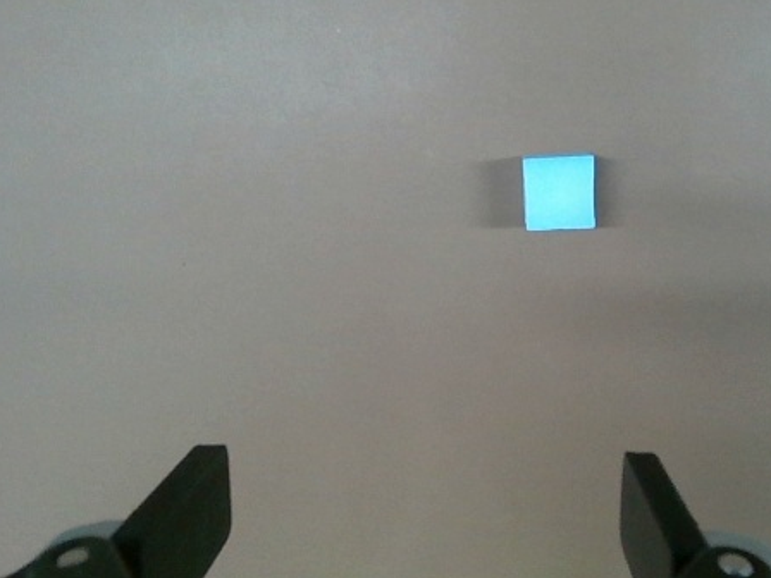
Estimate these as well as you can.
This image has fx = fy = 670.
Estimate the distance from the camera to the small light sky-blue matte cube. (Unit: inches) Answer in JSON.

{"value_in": 22.1}

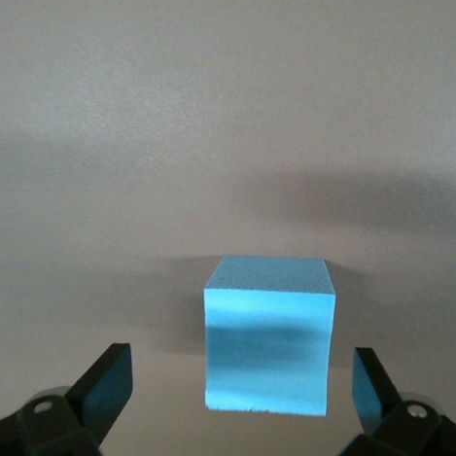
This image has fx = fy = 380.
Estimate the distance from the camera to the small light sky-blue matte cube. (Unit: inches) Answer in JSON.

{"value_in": 6.6}

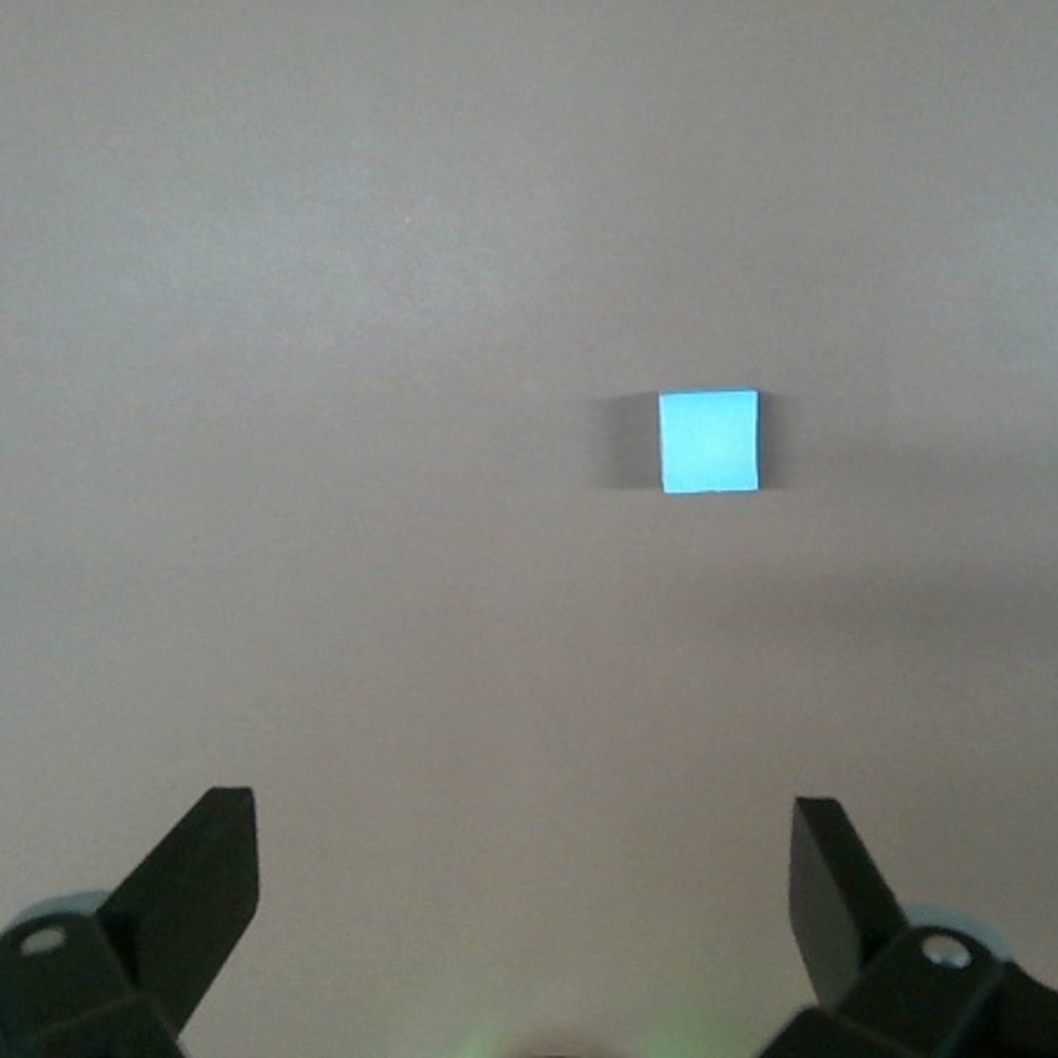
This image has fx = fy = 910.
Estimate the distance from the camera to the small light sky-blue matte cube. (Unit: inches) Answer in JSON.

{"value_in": 22.0}

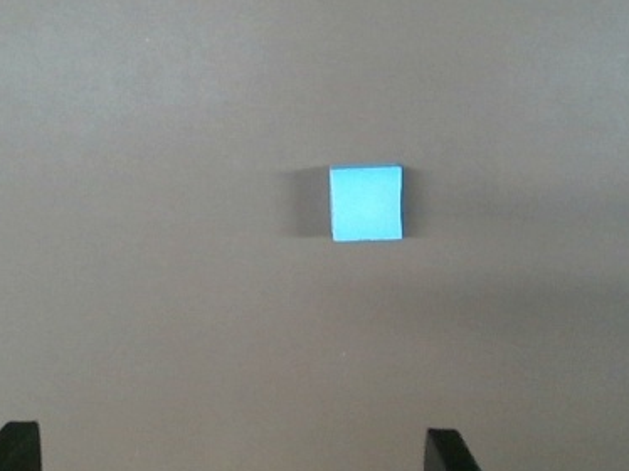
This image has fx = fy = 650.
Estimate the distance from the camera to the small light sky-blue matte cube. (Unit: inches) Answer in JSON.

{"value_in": 21.7}

